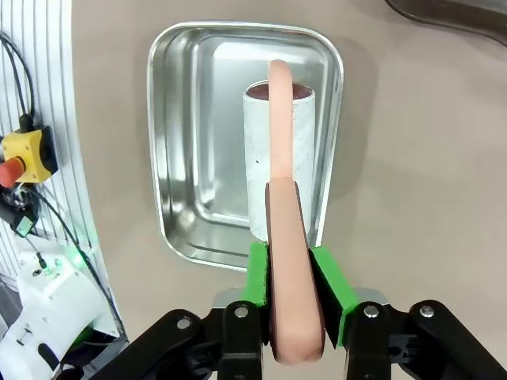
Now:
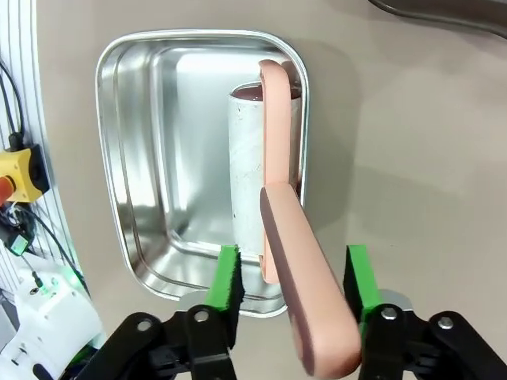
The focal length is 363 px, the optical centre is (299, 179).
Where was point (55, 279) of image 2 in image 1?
[58, 260]
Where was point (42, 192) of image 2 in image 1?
[51, 173]
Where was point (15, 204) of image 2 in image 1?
[21, 185]
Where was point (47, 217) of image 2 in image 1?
[53, 198]
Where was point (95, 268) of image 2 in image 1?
[115, 242]
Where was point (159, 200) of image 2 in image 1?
[190, 175]
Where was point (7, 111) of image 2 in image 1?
[18, 93]
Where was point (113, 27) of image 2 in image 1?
[152, 14]
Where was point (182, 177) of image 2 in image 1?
[212, 154]
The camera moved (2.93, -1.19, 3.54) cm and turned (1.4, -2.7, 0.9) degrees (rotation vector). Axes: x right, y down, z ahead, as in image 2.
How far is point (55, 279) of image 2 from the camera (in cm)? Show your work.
In image 1: (58, 260)
Lens distortion: too large to triangulate
Depth by eye ≈ 54.9 cm
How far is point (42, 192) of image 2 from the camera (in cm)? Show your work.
In image 1: (51, 173)
Lens distortion: too large to triangulate
Depth by eye ≈ 46.8 cm
